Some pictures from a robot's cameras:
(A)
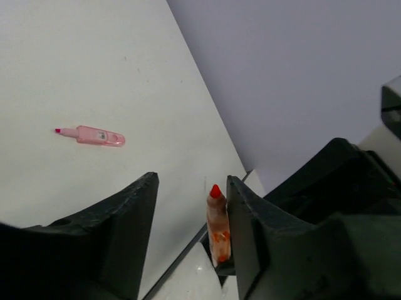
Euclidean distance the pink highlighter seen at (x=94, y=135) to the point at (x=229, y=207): 32 centimetres
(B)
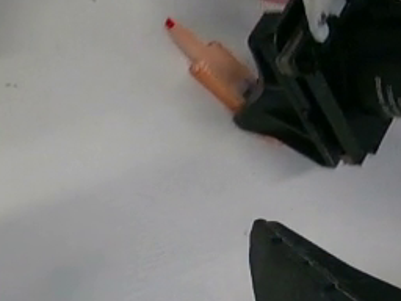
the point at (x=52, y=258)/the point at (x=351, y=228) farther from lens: the point at (x=351, y=228)
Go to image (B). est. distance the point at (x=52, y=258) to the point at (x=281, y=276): 24 centimetres
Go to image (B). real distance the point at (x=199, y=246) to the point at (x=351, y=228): 12 centimetres
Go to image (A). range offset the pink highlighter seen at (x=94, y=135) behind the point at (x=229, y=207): 26 centimetres
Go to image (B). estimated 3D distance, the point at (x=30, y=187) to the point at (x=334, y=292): 27 centimetres
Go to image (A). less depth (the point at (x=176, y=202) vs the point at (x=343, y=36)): the point at (x=176, y=202)
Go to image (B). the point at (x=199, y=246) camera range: 39 centimetres
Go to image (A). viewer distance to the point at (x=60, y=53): 40 centimetres
